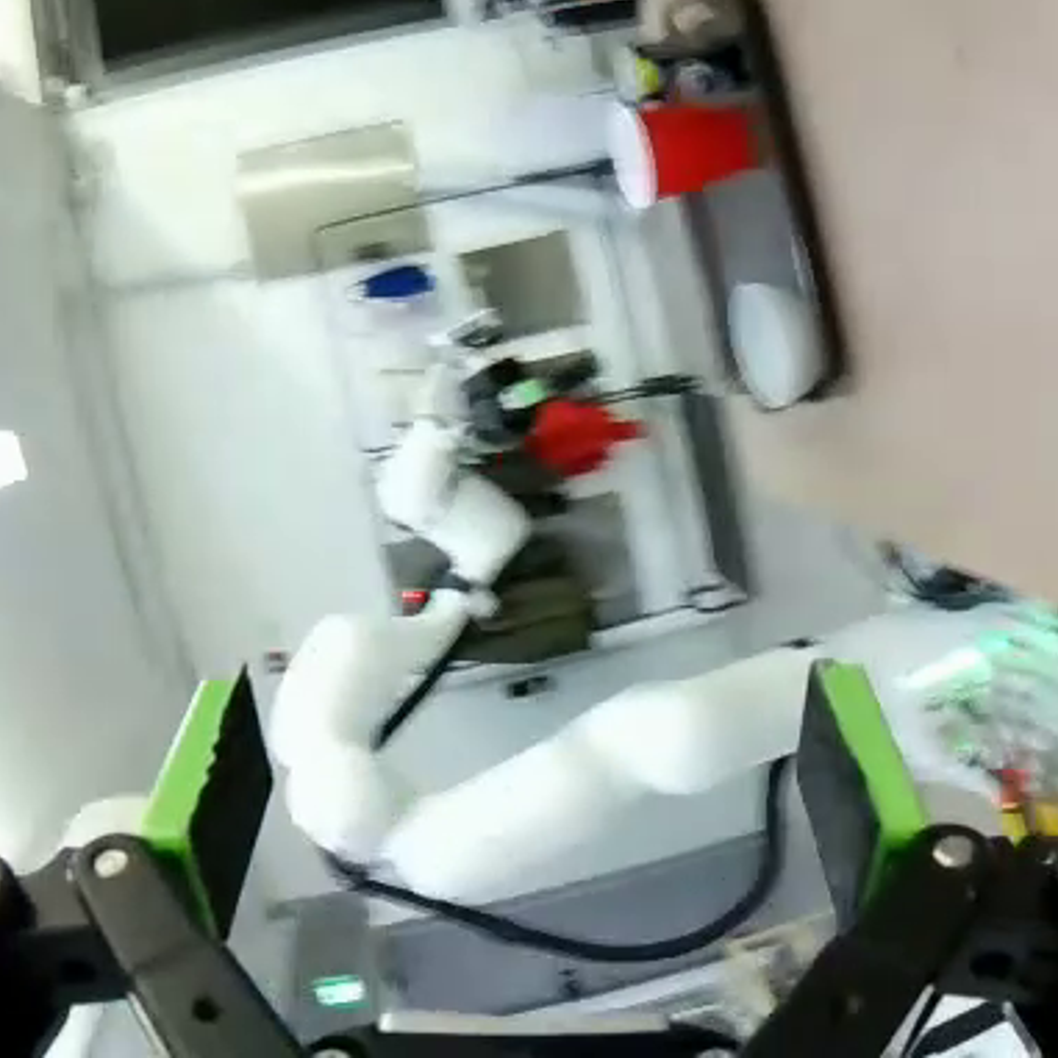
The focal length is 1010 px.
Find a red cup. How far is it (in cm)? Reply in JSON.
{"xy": [673, 148], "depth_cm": 87.7}
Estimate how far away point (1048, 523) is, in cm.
58.4
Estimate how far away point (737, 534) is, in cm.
441.1
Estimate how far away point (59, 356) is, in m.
3.65
